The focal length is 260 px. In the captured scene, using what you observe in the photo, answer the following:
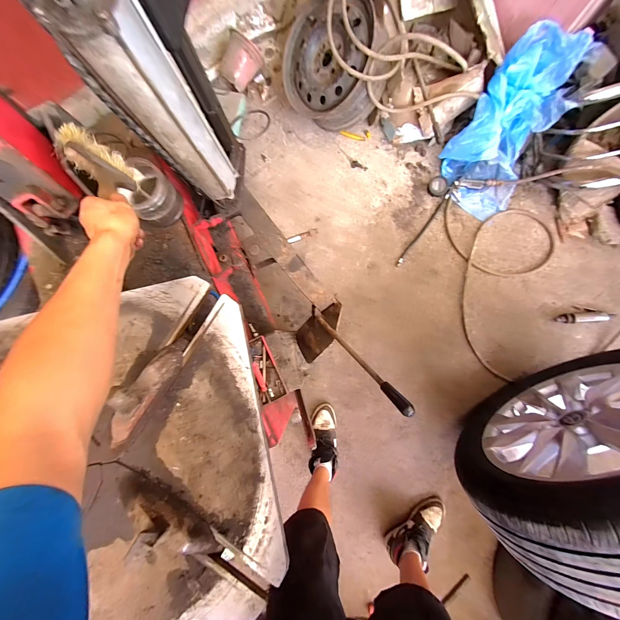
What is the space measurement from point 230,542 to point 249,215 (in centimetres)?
78.1

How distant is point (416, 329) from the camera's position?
1115mm

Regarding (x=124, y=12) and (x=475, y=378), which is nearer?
(x=124, y=12)

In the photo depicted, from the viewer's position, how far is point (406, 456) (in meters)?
1.024

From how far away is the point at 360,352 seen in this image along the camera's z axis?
109.0 centimetres

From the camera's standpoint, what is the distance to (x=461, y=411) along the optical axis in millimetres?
1023

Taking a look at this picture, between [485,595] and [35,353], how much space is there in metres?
1.468

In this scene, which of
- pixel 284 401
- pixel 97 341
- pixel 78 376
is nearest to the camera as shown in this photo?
pixel 78 376

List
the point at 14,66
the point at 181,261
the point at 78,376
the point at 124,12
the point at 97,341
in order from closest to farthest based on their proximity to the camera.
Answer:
1. the point at 78,376
2. the point at 97,341
3. the point at 124,12
4. the point at 181,261
5. the point at 14,66

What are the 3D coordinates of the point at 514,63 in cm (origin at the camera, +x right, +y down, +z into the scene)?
(65.7, -79.1, 83.5)

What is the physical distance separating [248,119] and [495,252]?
123.7 centimetres

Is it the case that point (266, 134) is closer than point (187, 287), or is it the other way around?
point (187, 287)

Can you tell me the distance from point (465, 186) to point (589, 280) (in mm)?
600

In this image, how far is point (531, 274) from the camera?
3.487 ft

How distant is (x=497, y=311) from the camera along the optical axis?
1.054 m

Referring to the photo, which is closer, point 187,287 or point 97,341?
point 97,341

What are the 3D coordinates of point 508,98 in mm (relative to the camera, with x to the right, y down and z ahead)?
(680, -723, 891)

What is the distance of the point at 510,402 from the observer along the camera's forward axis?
0.918 meters

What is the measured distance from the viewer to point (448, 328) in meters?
1.084

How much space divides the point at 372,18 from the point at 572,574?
4.806ft

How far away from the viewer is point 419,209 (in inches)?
44.27

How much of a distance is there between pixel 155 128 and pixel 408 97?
94.4 centimetres

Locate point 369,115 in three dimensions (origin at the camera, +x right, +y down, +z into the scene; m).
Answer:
(0.251, -0.820, 1.094)
